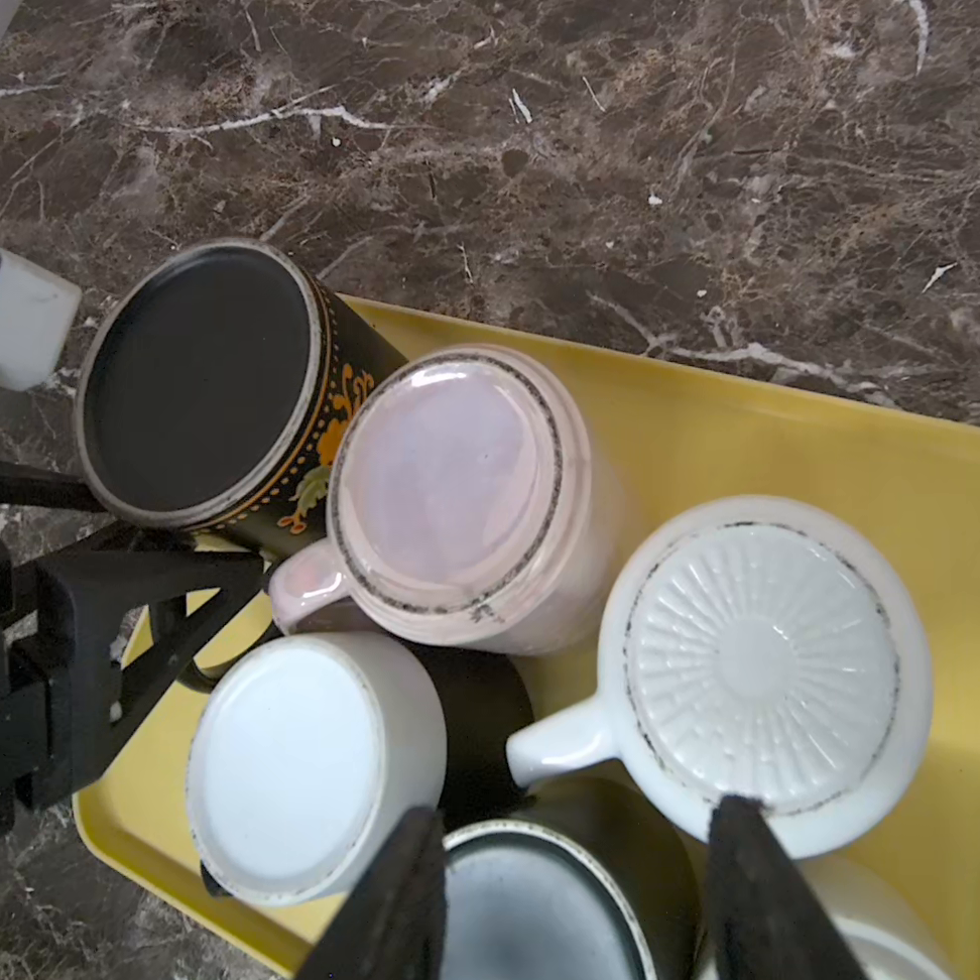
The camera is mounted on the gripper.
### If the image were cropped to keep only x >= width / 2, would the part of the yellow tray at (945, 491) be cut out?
no

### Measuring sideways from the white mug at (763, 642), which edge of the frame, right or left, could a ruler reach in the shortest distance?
right

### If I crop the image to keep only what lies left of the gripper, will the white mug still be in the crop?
no

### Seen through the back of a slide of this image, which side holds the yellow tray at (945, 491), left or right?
left

